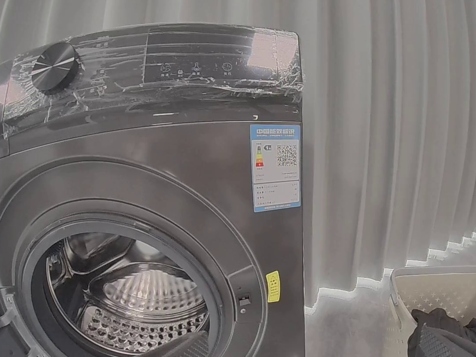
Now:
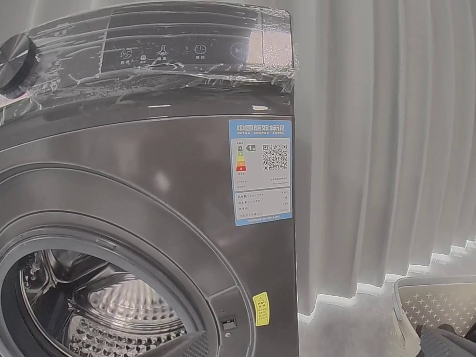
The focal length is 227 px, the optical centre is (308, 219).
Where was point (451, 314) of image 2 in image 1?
[446, 303]
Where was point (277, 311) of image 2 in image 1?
[286, 289]
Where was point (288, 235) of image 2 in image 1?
[296, 225]
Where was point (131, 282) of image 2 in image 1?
[144, 273]
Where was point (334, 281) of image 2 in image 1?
[335, 275]
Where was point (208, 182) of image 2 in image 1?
[232, 176]
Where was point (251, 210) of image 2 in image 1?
[267, 199]
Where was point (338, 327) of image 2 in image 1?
[339, 318]
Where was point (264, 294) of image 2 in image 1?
[276, 273]
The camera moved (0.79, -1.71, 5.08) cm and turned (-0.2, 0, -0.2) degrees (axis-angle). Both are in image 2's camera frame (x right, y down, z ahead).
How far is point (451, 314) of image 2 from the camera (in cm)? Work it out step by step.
Match in image 1: (446, 303)
Lens distortion: too large to triangulate
Depth ≈ 59.8 cm
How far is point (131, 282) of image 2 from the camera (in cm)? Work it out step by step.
Match in image 1: (144, 273)
Lens distortion: too large to triangulate
Depth ≈ 45.8 cm
